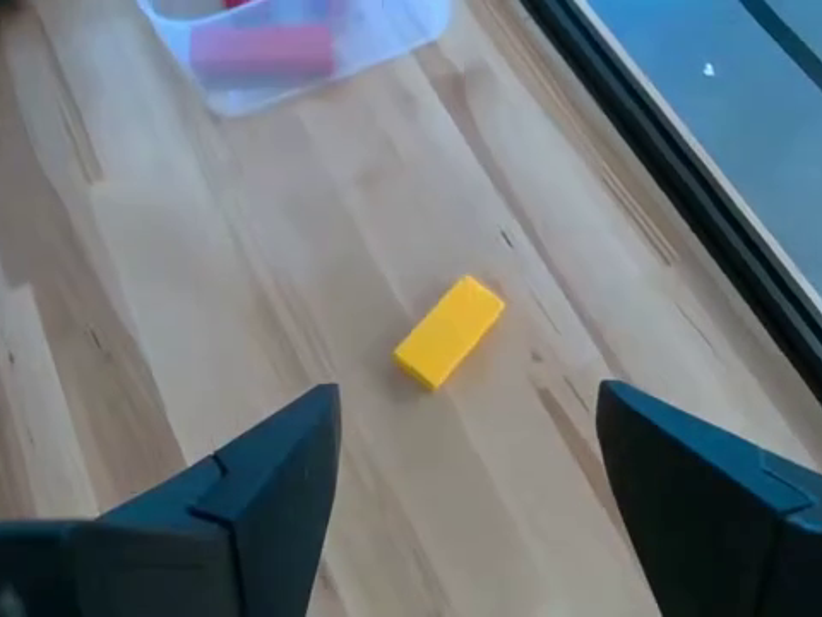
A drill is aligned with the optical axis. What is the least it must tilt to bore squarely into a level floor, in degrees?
20 degrees.

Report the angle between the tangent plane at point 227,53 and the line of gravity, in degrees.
59 degrees.

